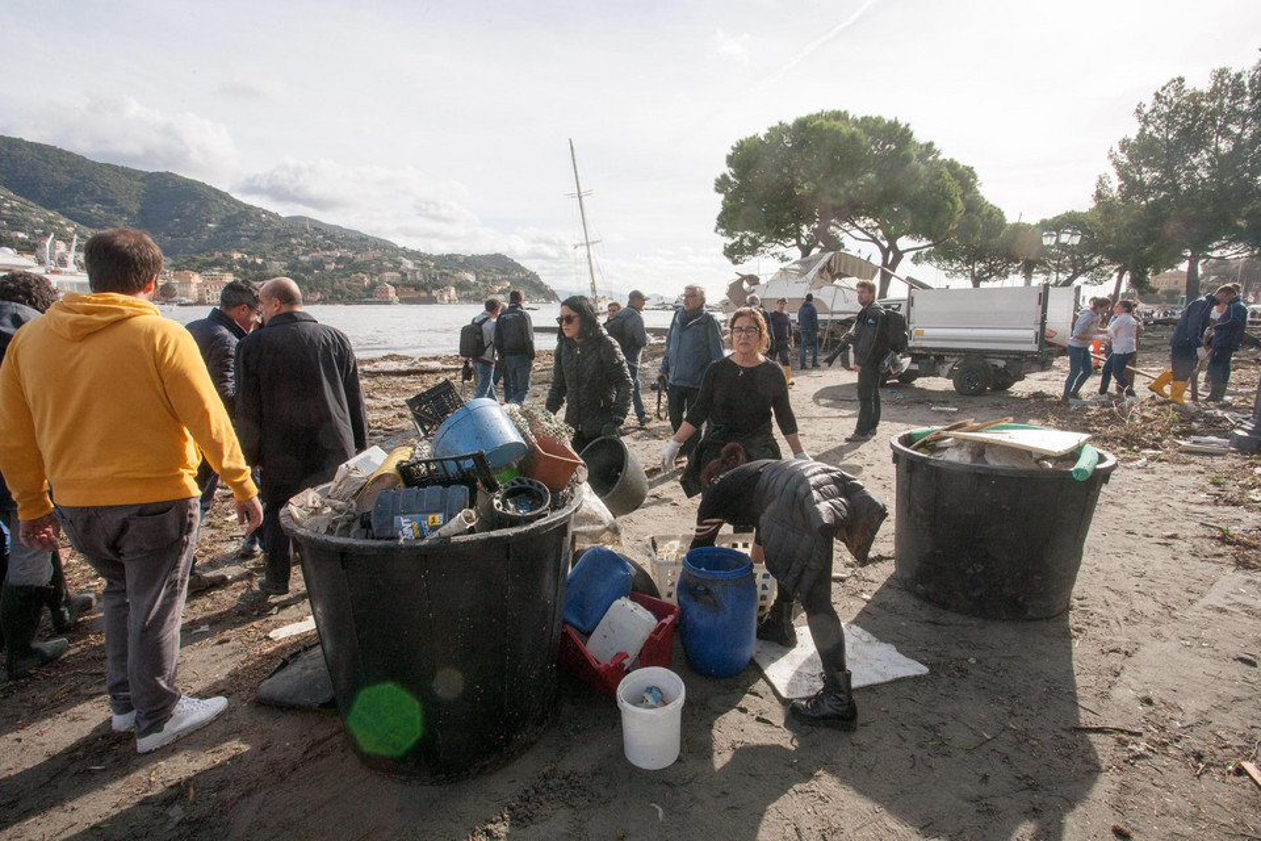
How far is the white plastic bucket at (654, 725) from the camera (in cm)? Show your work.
Edge pixels: (650, 666), (650, 771)
Actual size ≈ 39.6 cm
Size in the image = 771 - 666 = 105 px
Focal length ≈ 590 px
Depth = focal length × actual size / size in the image = 590 × 39.6 / 105 = 222.5 cm
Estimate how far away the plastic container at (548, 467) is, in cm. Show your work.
Edge pixels: (528, 448), (573, 476)
Actual size ≈ 22.8 cm
Size in the image = √((573 - 528)² + (476 - 448)²) = 53 px
Depth = focal length × actual size / size in the image = 590 × 22.8 / 53 = 253.8 cm
